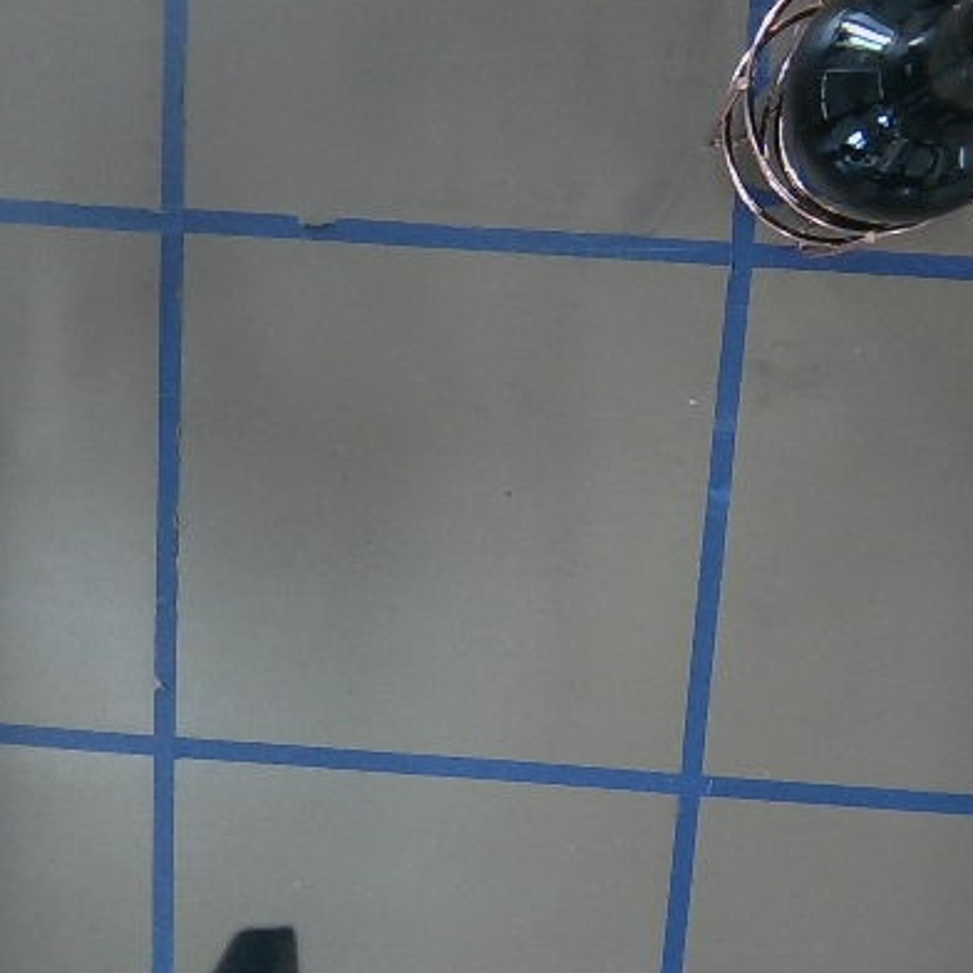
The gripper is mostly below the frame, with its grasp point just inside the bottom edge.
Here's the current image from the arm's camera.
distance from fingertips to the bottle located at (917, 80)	218 millimetres
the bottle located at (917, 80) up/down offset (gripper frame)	up by 155 millimetres
